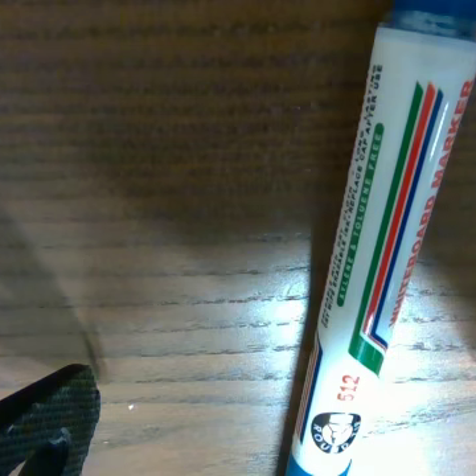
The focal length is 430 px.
Query: Looking at the image, how far left or right of the fingertips is the marker?
Result: Right 0.020 m.
Query: vertical offset, wrist-cam image, gripper line to the marker
Result: Up 0.070 m.
